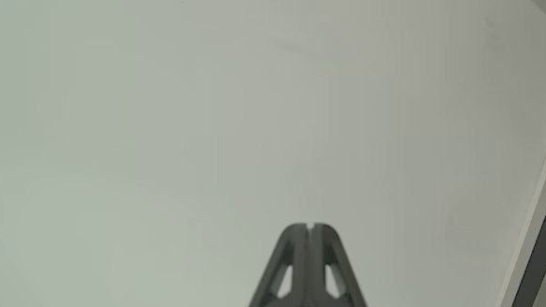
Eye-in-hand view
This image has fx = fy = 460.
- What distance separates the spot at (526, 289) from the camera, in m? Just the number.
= 0.734
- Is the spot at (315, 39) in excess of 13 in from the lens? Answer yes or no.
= yes
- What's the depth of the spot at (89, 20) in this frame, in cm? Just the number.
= 61.6
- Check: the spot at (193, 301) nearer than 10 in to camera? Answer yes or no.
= no
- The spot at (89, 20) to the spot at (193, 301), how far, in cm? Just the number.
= 45.2
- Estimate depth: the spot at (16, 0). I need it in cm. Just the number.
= 61.1
